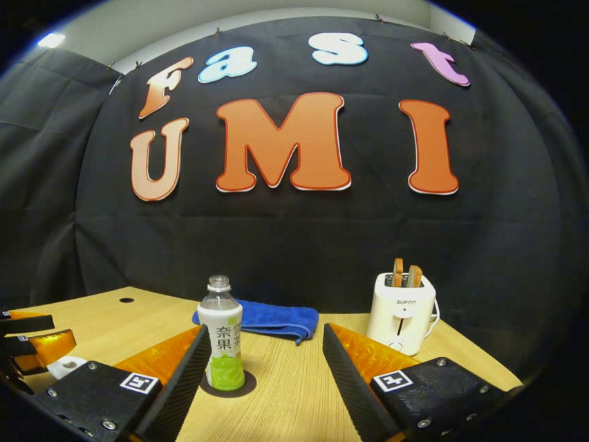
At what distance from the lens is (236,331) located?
0.26m

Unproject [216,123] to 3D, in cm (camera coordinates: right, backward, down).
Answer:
(-22.3, -58.1, -33.9)

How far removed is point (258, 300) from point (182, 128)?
657 mm

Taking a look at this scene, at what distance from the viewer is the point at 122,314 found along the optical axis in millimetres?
428

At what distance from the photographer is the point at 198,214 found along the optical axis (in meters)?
0.59

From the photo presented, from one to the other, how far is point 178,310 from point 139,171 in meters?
0.56

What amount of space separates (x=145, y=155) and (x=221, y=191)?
0.38m

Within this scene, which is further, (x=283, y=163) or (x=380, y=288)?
(x=283, y=163)

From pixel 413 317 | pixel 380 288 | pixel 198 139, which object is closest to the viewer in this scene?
pixel 413 317

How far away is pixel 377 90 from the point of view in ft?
1.65

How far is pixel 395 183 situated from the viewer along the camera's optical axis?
50.2 centimetres

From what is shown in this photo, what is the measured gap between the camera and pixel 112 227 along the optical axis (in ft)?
2.13

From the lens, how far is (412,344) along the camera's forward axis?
1.034ft

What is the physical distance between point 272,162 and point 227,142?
15.7 centimetres

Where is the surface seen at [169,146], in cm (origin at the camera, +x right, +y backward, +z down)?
(-40.4, -61.1, -29.0)

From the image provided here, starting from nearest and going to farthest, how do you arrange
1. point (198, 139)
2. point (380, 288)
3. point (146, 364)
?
point (146, 364), point (380, 288), point (198, 139)

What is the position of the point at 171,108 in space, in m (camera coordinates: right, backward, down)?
(-0.430, -0.622, -0.483)

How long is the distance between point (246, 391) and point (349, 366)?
0.953ft

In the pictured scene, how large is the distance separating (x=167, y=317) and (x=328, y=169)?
1.971ft

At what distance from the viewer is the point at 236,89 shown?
57.8 centimetres

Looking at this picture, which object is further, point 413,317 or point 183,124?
point 183,124

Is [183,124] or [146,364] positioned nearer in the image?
[146,364]

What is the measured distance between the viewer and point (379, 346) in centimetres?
10.4
